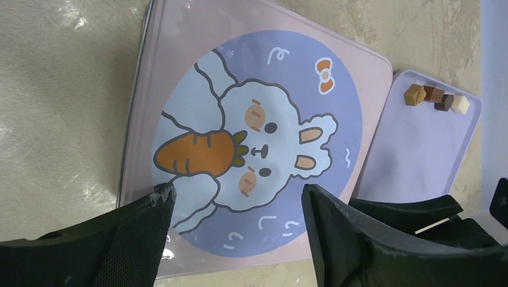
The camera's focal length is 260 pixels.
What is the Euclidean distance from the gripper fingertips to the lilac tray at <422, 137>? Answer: around 37.4cm
